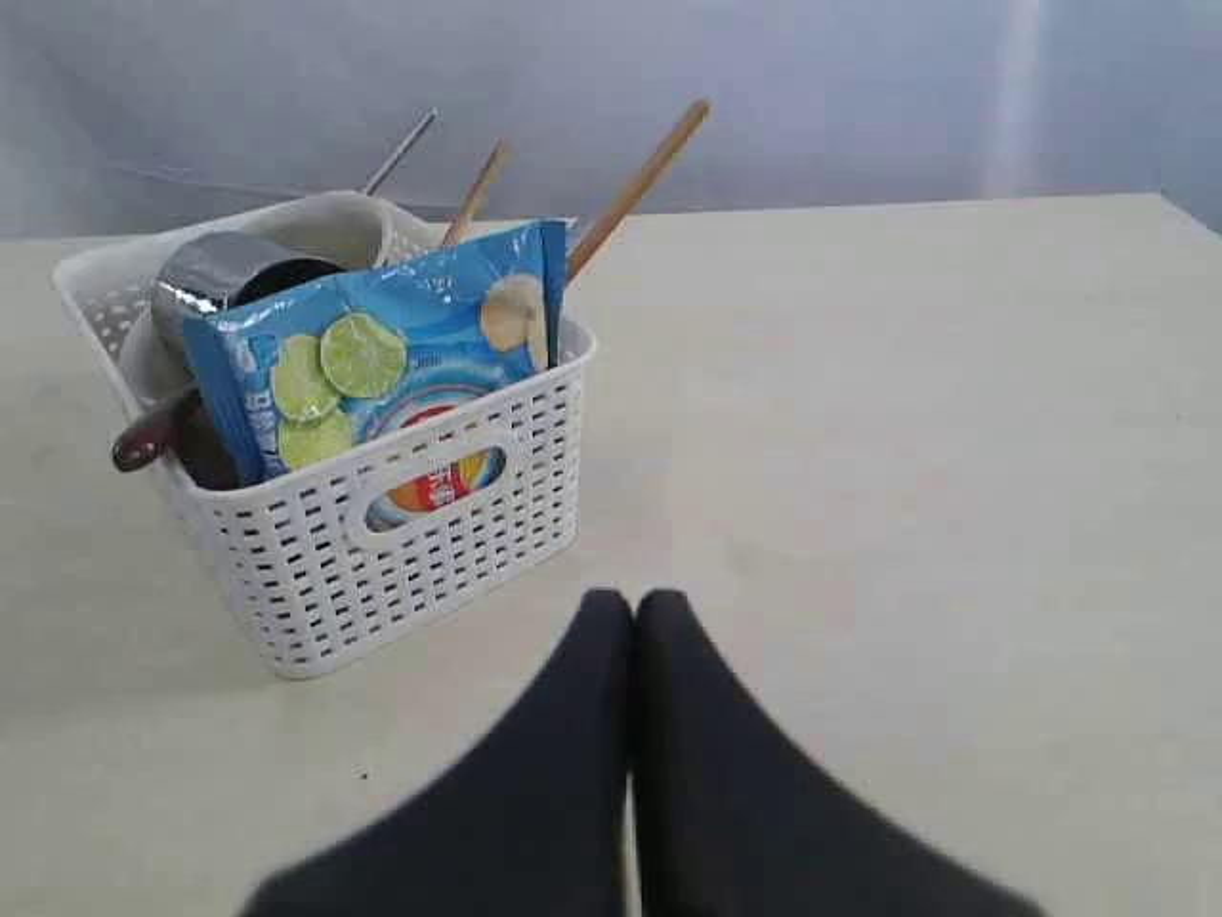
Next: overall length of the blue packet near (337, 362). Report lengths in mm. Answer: 122 millimeters
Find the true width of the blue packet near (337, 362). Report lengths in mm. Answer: 51 millimeters
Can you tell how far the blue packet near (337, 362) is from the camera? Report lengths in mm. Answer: 294 millimeters
